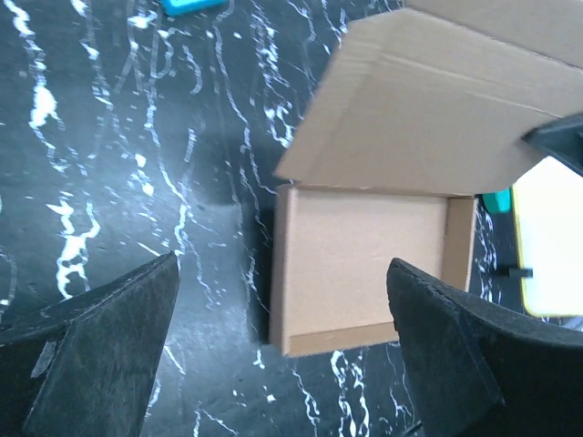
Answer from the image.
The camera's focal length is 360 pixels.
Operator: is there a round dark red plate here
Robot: No
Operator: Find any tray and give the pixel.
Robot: (364,259)
